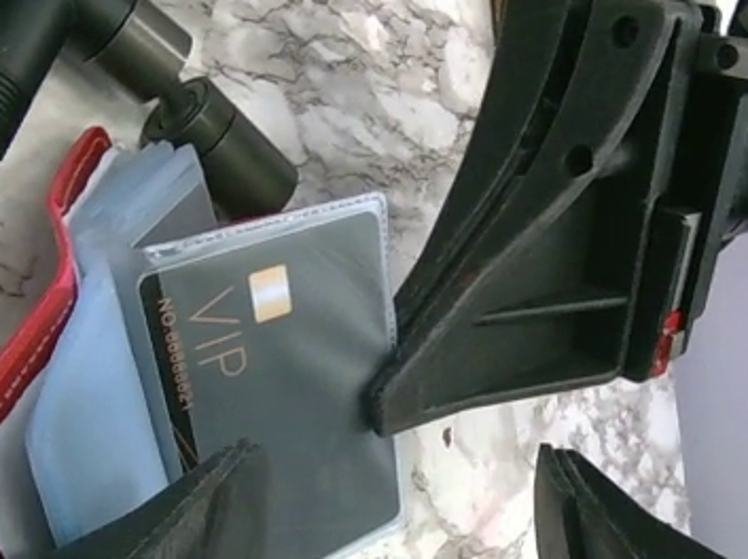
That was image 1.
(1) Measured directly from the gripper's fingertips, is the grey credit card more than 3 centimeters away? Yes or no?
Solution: yes
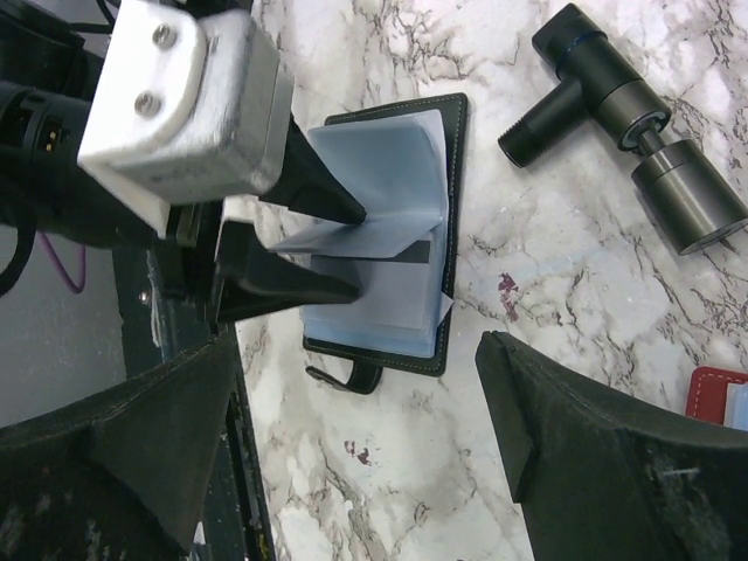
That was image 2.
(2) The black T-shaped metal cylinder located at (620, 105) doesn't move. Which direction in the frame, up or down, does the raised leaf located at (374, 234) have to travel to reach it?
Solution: up
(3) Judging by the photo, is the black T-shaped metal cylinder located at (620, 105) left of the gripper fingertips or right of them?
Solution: right
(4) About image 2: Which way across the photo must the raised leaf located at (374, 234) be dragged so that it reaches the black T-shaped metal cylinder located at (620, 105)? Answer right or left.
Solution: right
